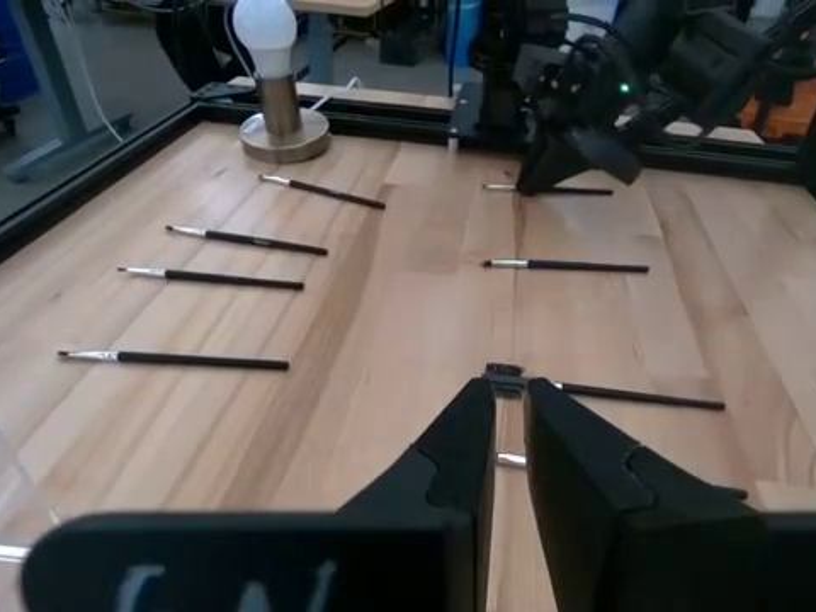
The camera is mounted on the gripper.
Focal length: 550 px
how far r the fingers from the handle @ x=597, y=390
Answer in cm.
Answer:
~25.3 cm
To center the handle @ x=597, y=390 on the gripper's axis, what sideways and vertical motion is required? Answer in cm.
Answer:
right by 7.6 cm, down by 11.1 cm
